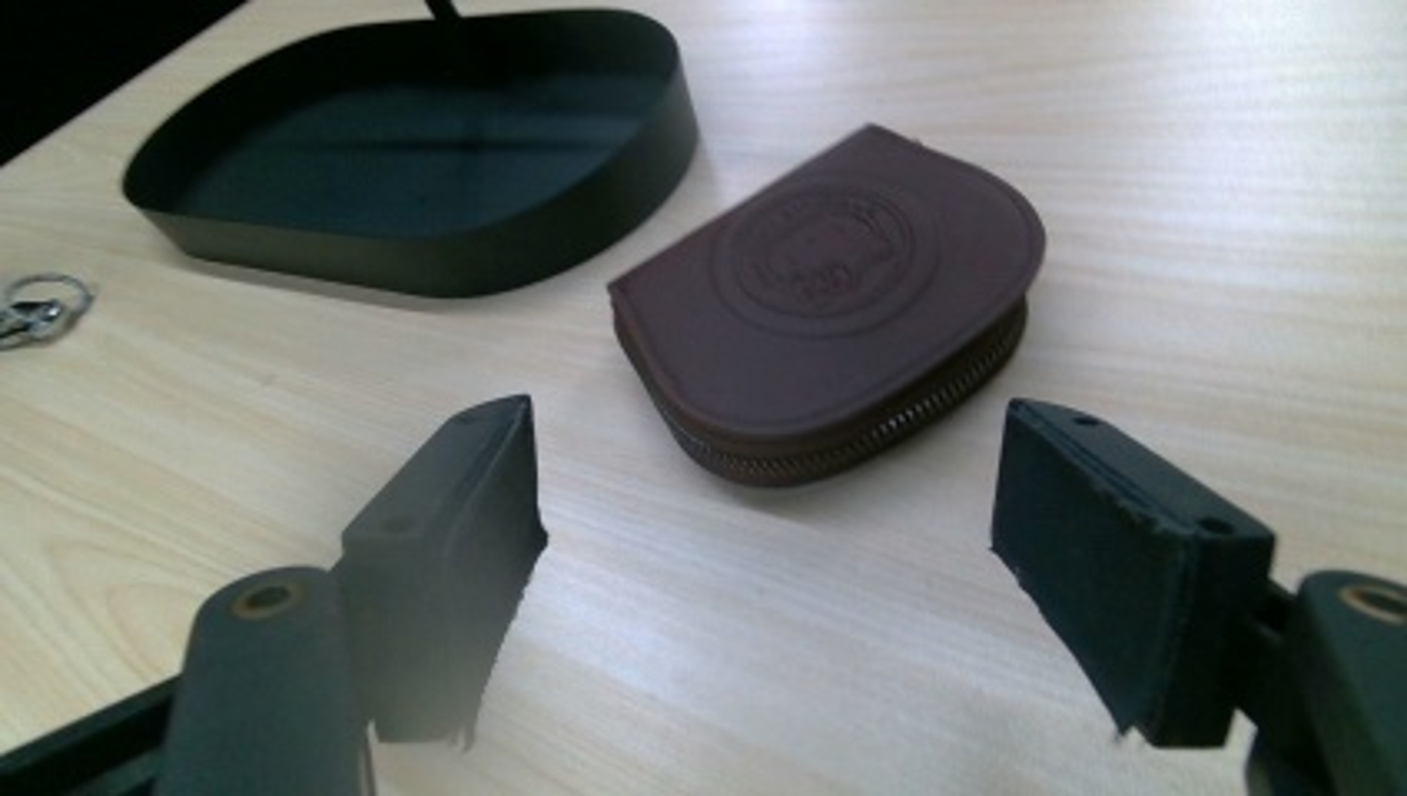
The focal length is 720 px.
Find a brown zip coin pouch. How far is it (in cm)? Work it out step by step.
Location: (824, 320)
Edge pixels: (666, 417), (1025, 196)
Span in the image = sqrt((1025 - 666)^2 + (417 - 196)^2) = 422 px
Actual span: about 10.9 cm
Distance from the camera = focal length * actual span / span in the image = 720 * 10.9 / 422 = 18.6 cm
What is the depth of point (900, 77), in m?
0.285
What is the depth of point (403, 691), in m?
0.071
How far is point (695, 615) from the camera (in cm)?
16.8
